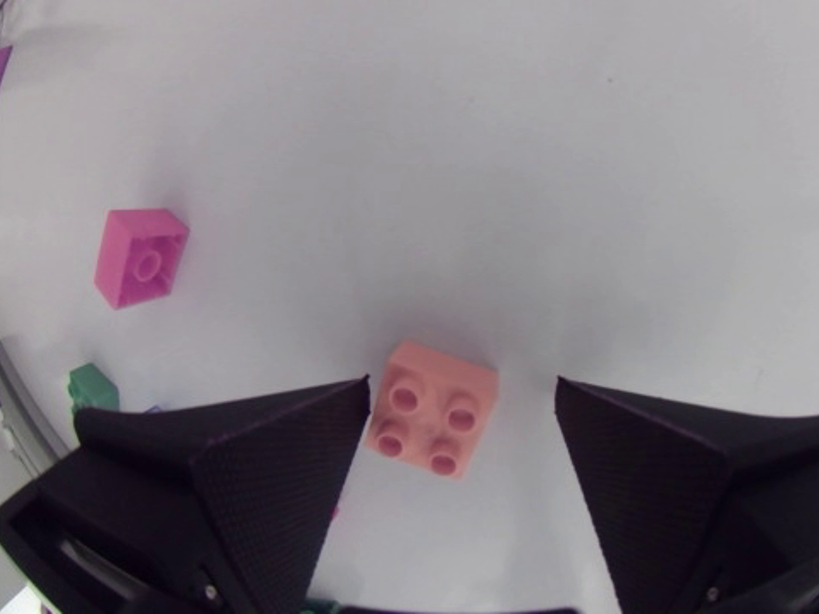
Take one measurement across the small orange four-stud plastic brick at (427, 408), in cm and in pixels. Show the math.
Real span ≈ 3.0 cm
Edges: (378, 391), (483, 428)
Span in the image = √((483 − 378)² + (428 − 391)²) = 111 px
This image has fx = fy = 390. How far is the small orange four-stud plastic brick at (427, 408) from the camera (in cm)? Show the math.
Depth = focal length × real span / span in the image = 390 × 3.0 / 111 = 10.5 cm
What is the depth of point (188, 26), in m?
0.107
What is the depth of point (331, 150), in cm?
11.2
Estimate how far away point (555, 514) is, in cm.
12.6
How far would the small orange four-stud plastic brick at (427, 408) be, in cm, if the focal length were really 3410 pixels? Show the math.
Depth = focal length × real span / span in the image = 3410 × 3.0 / 111 = 92.2 cm
